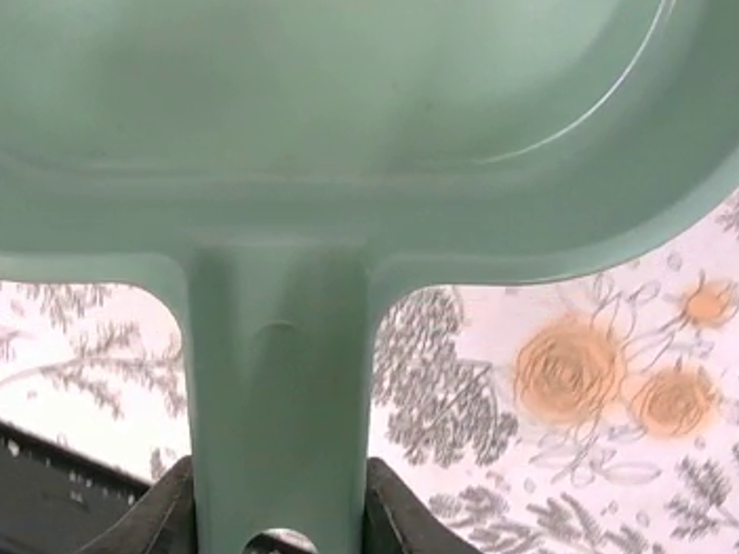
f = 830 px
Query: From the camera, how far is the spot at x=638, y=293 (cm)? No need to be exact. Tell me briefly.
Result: The spot at x=638, y=293 is at a depth of 31 centimetres.
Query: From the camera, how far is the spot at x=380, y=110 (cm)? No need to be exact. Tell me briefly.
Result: The spot at x=380, y=110 is at a depth of 14 centimetres.
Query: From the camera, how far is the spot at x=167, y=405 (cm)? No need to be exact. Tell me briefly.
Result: The spot at x=167, y=405 is at a depth of 31 centimetres.
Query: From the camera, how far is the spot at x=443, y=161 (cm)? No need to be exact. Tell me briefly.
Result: The spot at x=443, y=161 is at a depth of 14 centimetres.
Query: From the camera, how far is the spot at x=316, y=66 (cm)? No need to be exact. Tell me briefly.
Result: The spot at x=316, y=66 is at a depth of 13 centimetres.
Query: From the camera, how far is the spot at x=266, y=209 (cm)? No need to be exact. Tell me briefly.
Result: The spot at x=266, y=209 is at a depth of 13 centimetres.
